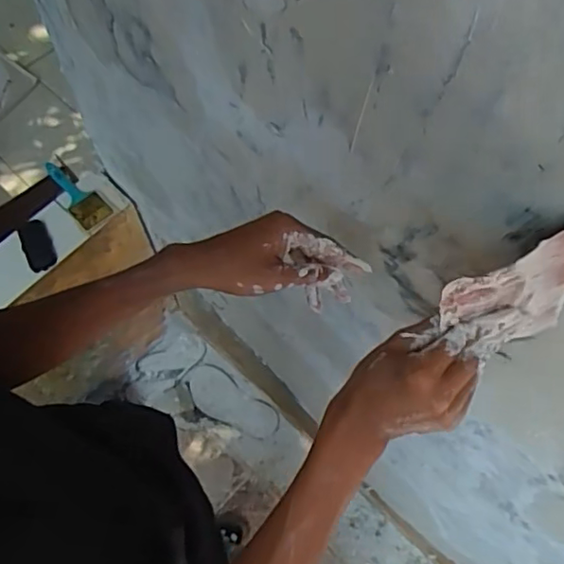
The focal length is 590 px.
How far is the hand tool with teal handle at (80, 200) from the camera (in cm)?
121.7
